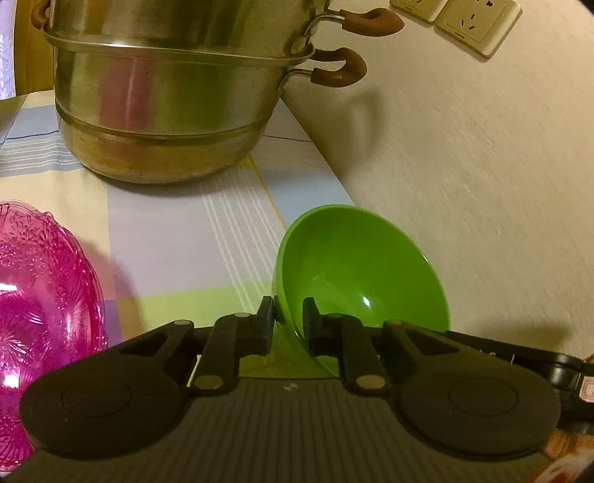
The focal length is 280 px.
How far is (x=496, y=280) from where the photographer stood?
0.719 feet

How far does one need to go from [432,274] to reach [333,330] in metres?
0.151

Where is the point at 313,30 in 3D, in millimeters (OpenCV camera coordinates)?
(20, -172, 185)

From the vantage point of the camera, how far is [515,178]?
19.3cm

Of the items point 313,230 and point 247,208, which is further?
point 247,208

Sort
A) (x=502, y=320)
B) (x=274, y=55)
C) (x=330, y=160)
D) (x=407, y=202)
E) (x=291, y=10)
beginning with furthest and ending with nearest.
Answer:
(x=330, y=160) → (x=407, y=202) → (x=502, y=320) → (x=274, y=55) → (x=291, y=10)

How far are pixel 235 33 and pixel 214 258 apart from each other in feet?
0.592

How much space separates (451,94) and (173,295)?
335 mm

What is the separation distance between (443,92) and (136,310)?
1.184ft

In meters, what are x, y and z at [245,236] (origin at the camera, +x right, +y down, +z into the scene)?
(-0.042, 0.001, 0.261)

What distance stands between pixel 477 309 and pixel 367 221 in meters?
0.163

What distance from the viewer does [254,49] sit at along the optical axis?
16.7 centimetres

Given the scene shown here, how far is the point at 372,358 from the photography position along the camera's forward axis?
0.071 m

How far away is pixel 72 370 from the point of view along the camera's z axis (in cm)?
5.1

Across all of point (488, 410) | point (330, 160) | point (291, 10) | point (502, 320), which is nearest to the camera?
point (488, 410)

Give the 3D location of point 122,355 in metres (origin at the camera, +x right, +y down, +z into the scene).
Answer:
(-0.048, 0.034, 0.063)

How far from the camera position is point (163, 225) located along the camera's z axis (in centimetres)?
23.1

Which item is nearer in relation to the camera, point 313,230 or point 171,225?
point 313,230

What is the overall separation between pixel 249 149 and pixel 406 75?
0.697ft

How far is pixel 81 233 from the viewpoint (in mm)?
190

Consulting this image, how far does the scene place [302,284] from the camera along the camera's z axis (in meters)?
0.221

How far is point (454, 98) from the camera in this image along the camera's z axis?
0.233m
